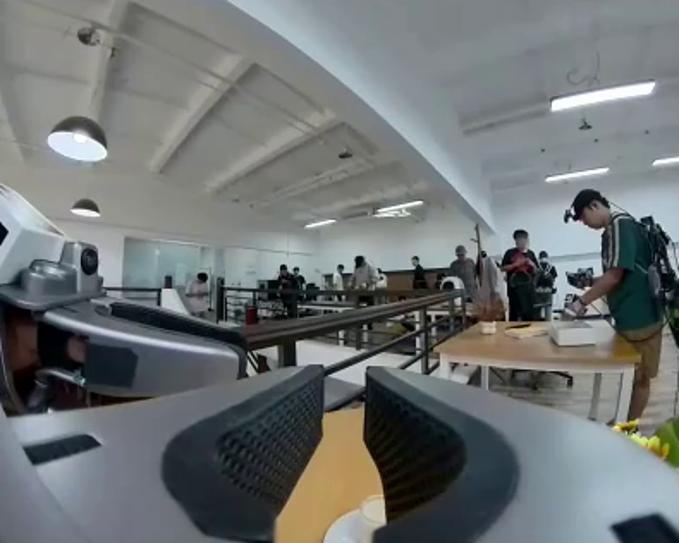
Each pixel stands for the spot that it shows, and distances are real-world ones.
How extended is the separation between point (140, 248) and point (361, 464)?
6.079 metres

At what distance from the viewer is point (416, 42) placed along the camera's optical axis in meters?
1.884

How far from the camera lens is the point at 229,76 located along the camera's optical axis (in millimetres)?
2352

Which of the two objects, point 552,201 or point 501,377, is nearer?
point 501,377

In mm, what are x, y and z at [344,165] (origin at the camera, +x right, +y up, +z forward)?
(81, 1864, 4346)

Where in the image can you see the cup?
[365, 511]

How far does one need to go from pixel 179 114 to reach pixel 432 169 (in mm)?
3552

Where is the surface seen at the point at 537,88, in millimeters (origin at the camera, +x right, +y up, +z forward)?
(2374, 2167, 2186)

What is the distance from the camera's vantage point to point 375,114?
4.622 feet

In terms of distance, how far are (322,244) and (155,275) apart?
3745 mm

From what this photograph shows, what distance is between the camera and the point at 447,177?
2.340m

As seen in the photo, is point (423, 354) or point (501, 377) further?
point (501, 377)

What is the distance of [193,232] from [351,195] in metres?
3.657

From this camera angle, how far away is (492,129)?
2987mm

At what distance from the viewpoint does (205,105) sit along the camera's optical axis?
109.16 inches

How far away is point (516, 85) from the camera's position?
2.210m

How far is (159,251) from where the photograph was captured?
5008 millimetres

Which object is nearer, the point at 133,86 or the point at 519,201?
the point at 133,86
